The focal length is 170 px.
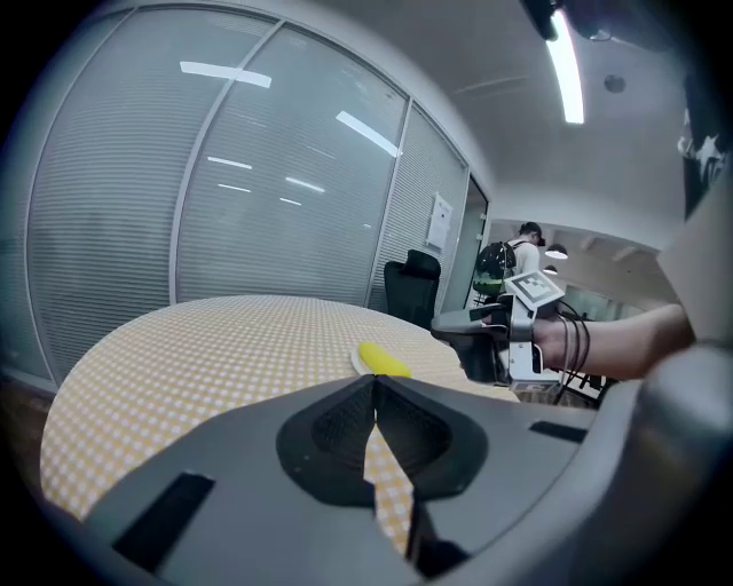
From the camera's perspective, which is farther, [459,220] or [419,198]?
[459,220]

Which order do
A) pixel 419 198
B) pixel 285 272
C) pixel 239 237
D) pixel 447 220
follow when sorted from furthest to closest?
pixel 447 220, pixel 419 198, pixel 285 272, pixel 239 237

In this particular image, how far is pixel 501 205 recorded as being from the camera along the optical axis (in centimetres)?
212.1

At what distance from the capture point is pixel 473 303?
2.433 metres

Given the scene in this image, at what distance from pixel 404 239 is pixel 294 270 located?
0.830 meters

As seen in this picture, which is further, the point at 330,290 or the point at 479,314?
the point at 330,290

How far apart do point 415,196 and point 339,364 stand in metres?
1.317

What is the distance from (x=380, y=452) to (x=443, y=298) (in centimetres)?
187.6

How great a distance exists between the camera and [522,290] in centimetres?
19.5

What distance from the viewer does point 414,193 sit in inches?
47.34

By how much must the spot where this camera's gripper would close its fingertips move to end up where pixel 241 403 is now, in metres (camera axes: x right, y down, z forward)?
(-0.194, 0.108, 0.084)

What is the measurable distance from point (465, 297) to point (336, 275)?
2191 millimetres

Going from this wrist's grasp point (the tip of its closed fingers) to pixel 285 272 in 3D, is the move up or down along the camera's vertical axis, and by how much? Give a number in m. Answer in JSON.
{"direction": "up", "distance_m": 0.156}

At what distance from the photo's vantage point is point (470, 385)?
351 mm

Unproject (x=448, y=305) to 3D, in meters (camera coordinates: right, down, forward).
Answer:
(1.044, 0.155, 2.142)

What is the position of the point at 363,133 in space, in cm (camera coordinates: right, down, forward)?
(-2.9, -97.6, 83.3)

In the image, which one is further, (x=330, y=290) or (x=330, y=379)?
(x=330, y=290)

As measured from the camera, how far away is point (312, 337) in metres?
0.451

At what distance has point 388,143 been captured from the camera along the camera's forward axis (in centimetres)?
95.5

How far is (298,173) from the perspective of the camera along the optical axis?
71.6cm

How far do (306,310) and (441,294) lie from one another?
1.557 metres

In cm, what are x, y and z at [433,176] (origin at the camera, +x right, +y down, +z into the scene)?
(56.4, -101.2, 128.7)

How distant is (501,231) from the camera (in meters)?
2.262

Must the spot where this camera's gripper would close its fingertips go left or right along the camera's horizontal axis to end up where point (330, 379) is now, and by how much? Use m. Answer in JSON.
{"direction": "left", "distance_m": 0.080}

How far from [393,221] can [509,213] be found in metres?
2.231

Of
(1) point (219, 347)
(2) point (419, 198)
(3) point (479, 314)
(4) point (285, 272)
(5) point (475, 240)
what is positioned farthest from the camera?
(5) point (475, 240)

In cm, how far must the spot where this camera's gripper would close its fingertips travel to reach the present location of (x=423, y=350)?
44.3
